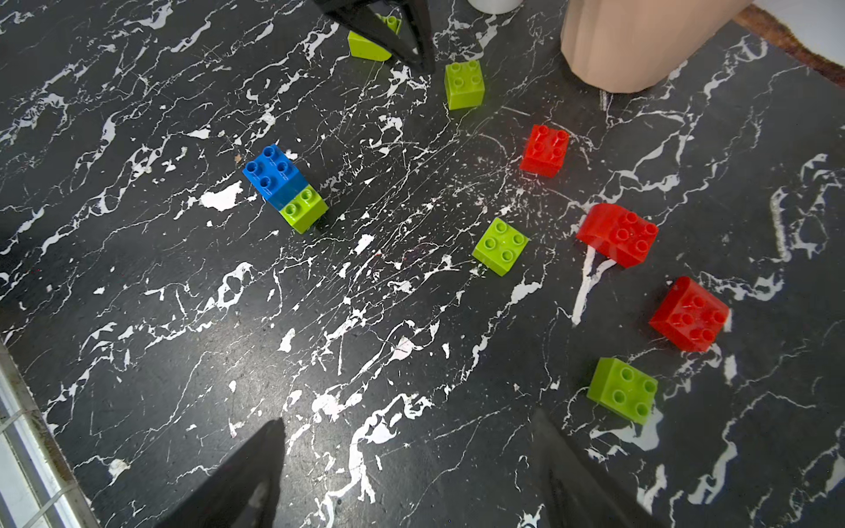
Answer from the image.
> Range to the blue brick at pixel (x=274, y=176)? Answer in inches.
~8.6 inches
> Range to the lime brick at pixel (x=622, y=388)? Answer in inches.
~8.3 inches
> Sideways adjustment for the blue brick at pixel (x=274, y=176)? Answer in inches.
4.0 inches to the left
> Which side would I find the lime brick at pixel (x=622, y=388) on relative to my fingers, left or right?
right
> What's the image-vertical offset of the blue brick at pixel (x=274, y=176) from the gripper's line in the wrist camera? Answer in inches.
1.8 inches up
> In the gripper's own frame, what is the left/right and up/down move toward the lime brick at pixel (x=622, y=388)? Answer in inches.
5.9 inches to the right and 3.0 inches down
